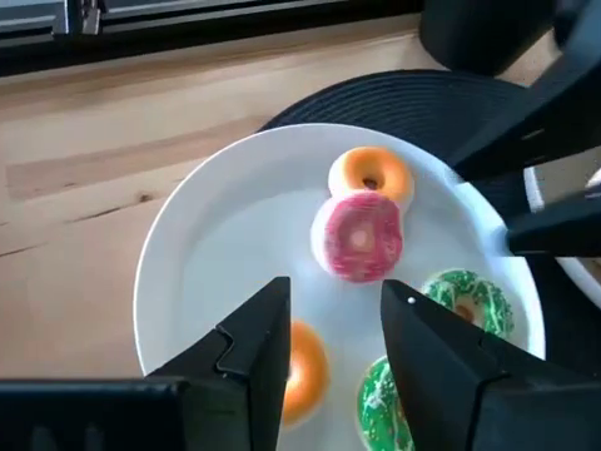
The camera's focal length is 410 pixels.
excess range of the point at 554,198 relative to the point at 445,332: 18 cm
